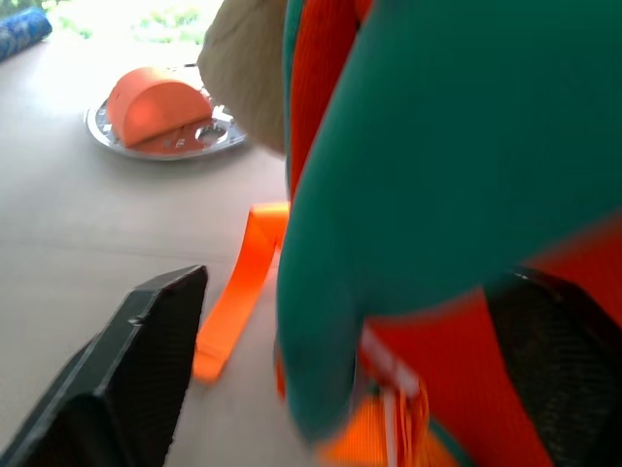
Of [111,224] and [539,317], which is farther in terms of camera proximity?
[111,224]

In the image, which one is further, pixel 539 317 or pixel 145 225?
pixel 145 225

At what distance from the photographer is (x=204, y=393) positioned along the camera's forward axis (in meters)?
0.218

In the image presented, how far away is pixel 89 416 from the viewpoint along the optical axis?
0.057 m

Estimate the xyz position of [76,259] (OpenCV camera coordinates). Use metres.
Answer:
(-0.174, 0.020, 0.289)

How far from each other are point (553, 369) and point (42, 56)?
69.9cm

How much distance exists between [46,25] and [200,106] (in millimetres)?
386

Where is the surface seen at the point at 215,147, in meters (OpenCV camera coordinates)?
(-0.089, -0.084, 0.376)

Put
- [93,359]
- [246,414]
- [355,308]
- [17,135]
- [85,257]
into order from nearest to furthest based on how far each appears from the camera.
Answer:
[93,359]
[355,308]
[246,414]
[85,257]
[17,135]

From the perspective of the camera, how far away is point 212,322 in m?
0.241

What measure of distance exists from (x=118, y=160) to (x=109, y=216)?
0.080 meters

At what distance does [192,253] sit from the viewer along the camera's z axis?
28.9 cm

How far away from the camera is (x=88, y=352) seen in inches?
2.48

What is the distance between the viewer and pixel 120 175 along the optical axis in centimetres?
35.4

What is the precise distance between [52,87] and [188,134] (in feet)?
0.768

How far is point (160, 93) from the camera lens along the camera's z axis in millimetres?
373

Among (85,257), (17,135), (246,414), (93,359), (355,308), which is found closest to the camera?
(93,359)

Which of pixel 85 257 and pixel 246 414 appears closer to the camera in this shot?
pixel 246 414

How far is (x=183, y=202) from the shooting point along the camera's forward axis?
0.328m

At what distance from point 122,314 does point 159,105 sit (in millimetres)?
356

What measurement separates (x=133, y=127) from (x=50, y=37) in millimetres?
387

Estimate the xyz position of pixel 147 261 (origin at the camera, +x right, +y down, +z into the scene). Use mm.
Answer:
(-118, 21, 285)

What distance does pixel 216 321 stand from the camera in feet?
0.795
